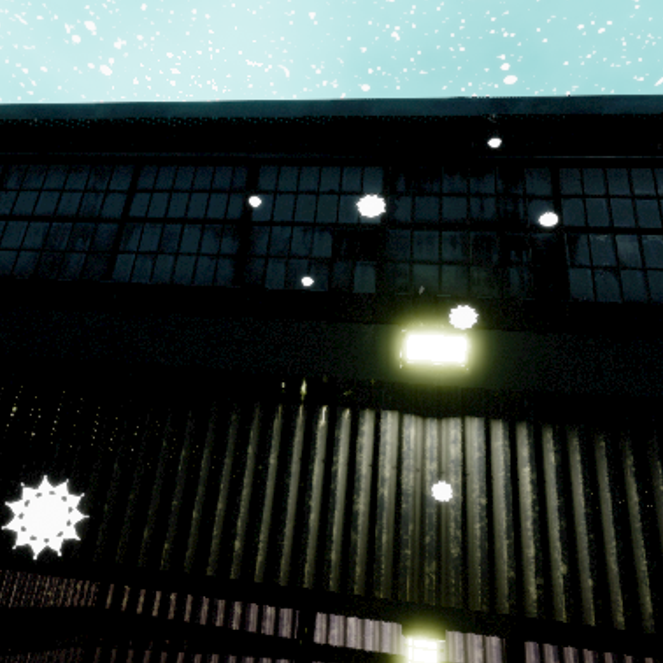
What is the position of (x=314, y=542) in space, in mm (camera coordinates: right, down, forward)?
(-122, 1439, 3777)

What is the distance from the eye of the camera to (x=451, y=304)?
179 inches

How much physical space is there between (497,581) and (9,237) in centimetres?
511

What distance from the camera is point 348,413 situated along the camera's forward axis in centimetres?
417

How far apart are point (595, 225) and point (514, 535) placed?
2.71m

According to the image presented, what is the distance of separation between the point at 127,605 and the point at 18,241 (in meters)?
3.79

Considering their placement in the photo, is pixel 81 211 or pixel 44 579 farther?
pixel 81 211

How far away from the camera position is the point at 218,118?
5378 mm

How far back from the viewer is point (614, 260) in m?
4.83

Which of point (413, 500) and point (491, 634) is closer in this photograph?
point (491, 634)

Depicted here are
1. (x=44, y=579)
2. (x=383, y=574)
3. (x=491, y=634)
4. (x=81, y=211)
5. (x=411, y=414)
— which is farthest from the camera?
(x=81, y=211)

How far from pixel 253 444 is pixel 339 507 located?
768mm

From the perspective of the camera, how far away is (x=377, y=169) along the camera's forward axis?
210 inches

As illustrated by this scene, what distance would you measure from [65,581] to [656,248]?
19.2 feet

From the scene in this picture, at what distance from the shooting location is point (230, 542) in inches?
149

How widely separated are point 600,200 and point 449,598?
352cm

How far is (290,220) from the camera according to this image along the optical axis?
16.8 ft

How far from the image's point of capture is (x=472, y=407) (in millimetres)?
4166

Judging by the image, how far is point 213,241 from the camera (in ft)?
16.6

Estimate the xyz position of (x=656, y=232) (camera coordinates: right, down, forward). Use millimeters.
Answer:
(2628, -801, 4925)

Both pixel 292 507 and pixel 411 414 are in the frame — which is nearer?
pixel 292 507

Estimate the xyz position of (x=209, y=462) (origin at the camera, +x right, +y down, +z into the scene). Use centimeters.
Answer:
(-91, 96, 403)

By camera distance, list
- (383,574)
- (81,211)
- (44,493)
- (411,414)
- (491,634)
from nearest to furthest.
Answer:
(44,493)
(491,634)
(383,574)
(411,414)
(81,211)
